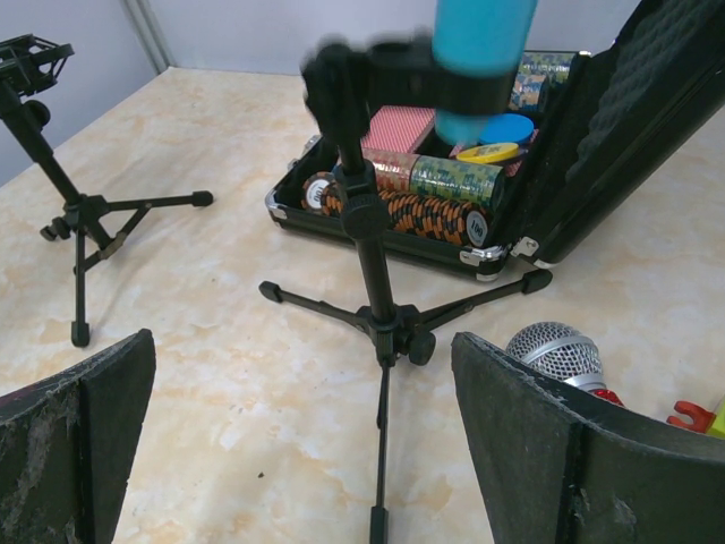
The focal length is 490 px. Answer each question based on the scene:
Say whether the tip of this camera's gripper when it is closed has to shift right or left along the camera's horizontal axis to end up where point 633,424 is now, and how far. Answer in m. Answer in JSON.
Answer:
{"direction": "right", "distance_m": 0.063}

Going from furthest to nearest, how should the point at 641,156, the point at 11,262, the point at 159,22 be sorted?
the point at 159,22
the point at 11,262
the point at 641,156

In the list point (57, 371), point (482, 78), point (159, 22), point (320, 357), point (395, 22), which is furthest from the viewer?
point (159, 22)

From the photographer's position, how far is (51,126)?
706 millimetres

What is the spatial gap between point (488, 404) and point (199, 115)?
0.641 meters

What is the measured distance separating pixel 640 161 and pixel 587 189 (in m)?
0.029

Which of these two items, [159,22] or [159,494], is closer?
[159,494]

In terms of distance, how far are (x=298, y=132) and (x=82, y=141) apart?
1.129ft

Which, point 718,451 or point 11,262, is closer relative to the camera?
point 718,451

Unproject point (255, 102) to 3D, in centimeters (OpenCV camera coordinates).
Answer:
(-14.5, -22.8, 64.9)

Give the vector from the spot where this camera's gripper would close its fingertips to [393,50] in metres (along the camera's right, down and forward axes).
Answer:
(0.029, -0.102, 0.033)

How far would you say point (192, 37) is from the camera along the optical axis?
76.3cm

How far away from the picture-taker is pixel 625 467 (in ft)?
0.234

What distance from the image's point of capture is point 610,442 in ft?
0.249

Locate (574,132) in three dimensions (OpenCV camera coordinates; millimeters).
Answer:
(169, -112, 409)

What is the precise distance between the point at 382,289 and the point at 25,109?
321 millimetres

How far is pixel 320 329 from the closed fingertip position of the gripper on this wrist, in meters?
0.220

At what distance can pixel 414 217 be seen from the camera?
37.5 centimetres

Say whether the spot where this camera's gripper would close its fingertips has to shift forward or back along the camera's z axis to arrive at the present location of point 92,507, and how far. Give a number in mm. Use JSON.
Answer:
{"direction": "back", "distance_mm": 49}

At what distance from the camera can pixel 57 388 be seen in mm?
90

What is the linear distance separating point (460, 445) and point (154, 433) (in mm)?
204

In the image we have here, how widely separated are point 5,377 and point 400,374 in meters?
0.331

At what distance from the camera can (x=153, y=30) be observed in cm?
78.7

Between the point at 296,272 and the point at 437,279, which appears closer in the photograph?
the point at 437,279

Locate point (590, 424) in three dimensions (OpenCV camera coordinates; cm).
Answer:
(3.7, 2.5, 8.4)

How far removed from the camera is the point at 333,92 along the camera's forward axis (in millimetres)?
184

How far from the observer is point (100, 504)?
4.07 inches
